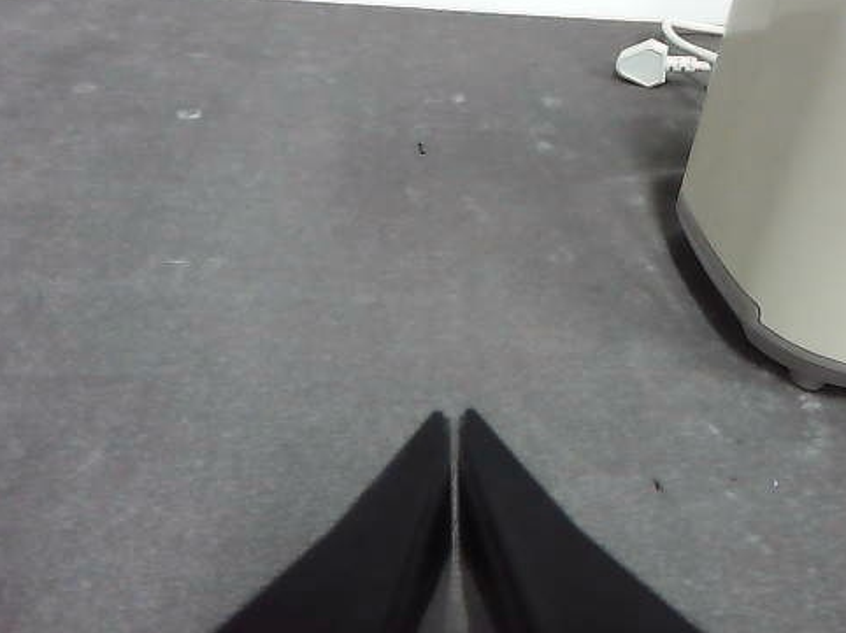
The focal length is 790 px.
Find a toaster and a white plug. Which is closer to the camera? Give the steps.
Toaster: at (841, 200), depth ≈ 27.7 cm
White plug: at (646, 64), depth ≈ 59.3 cm
Comparison: 27.7 < 59.3
Closer: toaster
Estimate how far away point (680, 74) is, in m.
0.60
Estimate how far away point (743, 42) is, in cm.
32.9
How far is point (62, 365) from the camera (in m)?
0.30
